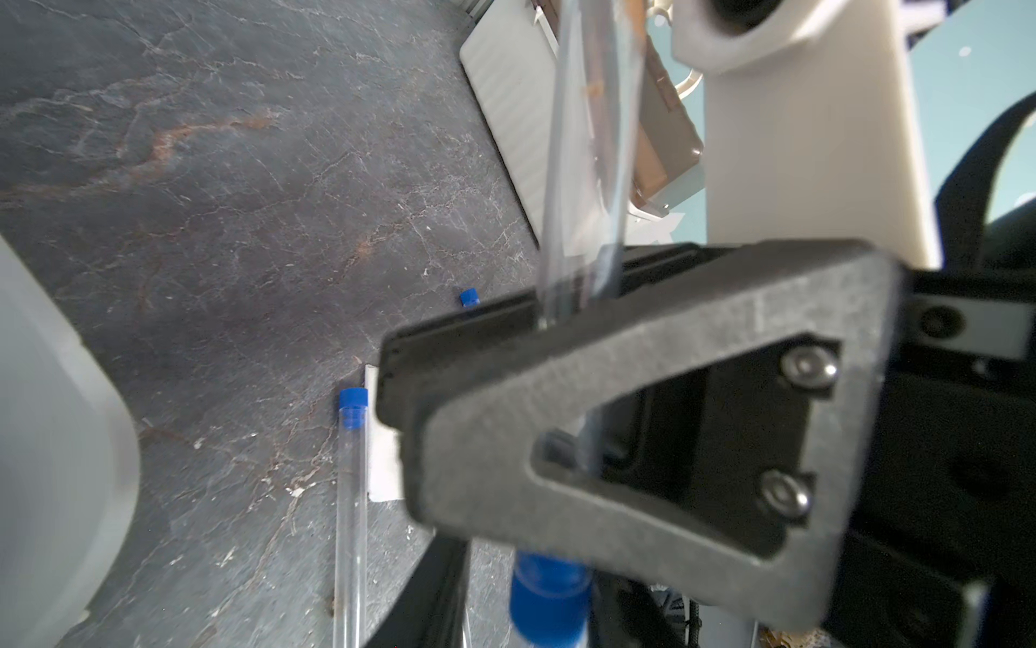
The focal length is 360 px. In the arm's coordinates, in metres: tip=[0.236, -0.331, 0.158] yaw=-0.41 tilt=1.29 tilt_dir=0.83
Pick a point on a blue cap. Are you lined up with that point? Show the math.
Blue cap: at (350, 397)
Going straight down, the gripper lands at: (293, 565)
Error right in the picture ≈ -0.001 m
Error up in the picture ≈ 0.077 m
Picture right, in the arm's axes = (cos(yaw), sin(yaw)) = (cos(-0.41), sin(-0.41)) = (0.917, -0.399)
Picture up, in the arm's axes = (-sin(yaw), cos(yaw)) = (0.399, 0.917)
Move = error right × picture right + error up × picture up = -0.001 × (0.917, -0.399) + 0.077 × (0.399, 0.917) = (0.030, 0.071) m
New position = tip + move = (0.236, -0.331) + (0.030, 0.071) = (0.266, -0.260) m
Distance to move = √(0.030² + 0.071²) = 0.077 m
Lined up (within 0.02 m)? 0.077 ≥ 0.02, so no
